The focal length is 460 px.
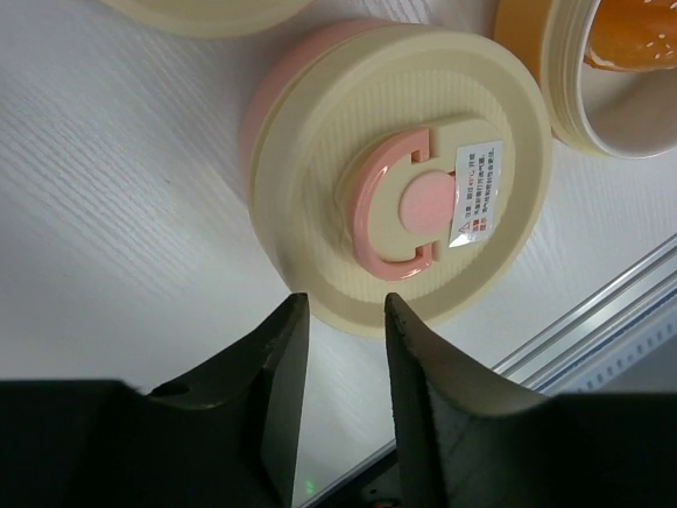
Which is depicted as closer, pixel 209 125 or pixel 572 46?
pixel 572 46

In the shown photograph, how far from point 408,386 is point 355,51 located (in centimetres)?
9.8

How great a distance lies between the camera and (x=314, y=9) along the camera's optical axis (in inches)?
7.05

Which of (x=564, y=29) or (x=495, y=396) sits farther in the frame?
(x=564, y=29)

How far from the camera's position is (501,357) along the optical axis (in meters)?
0.354

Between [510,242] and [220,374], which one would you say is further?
[510,242]

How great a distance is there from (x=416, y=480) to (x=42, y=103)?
177 millimetres

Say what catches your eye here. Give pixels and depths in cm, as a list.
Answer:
- lidded pink box (410, 188): 15.0 cm

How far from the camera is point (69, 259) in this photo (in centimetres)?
20.0

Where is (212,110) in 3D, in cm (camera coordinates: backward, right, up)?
(-18.7, -5.2, 5.9)

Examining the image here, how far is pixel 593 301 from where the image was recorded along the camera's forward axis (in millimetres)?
355

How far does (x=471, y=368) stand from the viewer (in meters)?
0.086

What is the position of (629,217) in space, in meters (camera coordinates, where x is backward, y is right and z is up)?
(-0.316, 0.205, 0.026)

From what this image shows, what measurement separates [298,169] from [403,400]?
0.071 meters

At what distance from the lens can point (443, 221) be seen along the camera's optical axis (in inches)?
6.58

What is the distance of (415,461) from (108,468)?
0.206 ft

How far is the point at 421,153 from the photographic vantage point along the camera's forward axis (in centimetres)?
14.9

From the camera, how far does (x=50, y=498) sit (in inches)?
1.20
